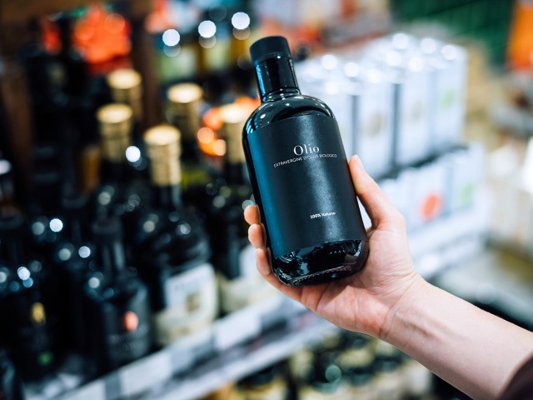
I'm wondering whether the blurred bottle at [173, 247] is less wide than 0.05 meters. Answer: No.
Is the bottle cap at [163, 154] small enough across to fit a 0.08 meters opening? Answer: Yes.
How far off is the bottle cap at [163, 154] from whoever took this picture in meters? Answer: 1.28
How far away from the viewer does the blurred bottle at [173, 247] sit in meters? Answer: 1.33
In actual size, not how it looks in the picture, is the blurred bottle at [173, 247] or the bottle cap at [163, 154] bigger? Answer: blurred bottle
